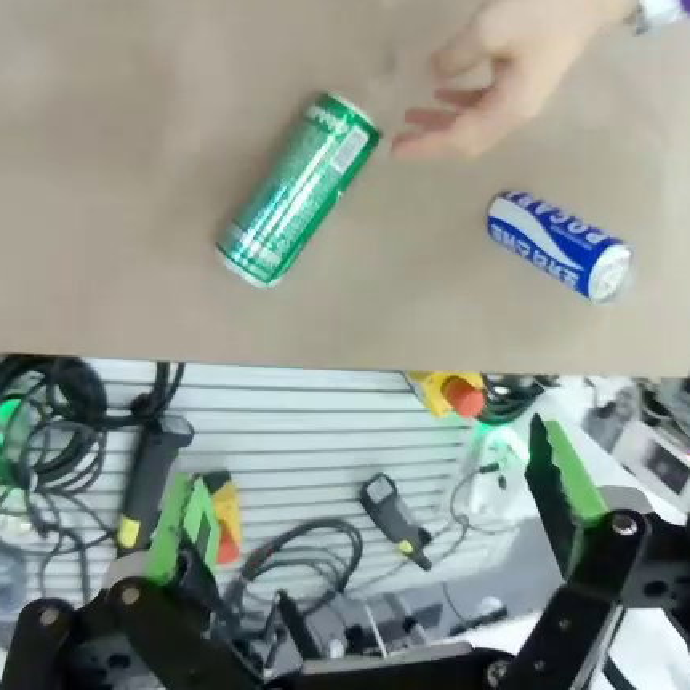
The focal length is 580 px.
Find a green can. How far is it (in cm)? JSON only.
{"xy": [333, 141], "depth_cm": 36.0}
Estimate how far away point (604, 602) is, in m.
0.077
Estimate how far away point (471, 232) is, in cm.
49.5
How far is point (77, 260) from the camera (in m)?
0.374
